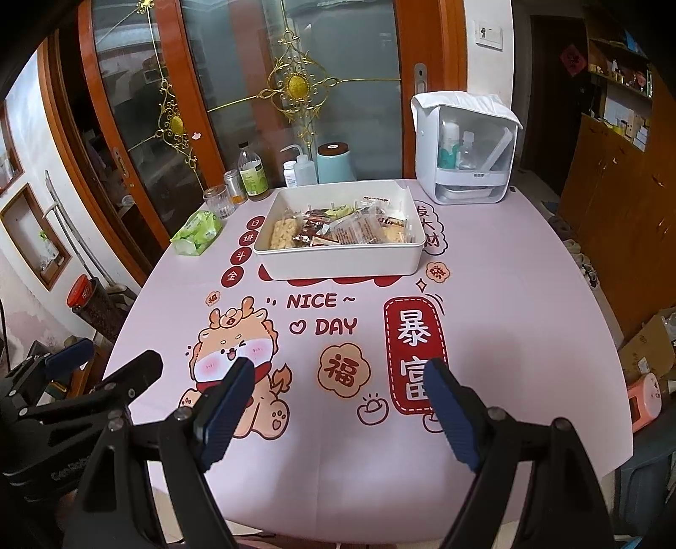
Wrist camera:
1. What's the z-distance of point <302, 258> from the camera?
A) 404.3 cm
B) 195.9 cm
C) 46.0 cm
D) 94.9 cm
C
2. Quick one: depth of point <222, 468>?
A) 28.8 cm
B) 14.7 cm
A
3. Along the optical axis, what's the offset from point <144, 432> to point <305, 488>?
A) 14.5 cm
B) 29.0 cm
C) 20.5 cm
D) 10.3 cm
C
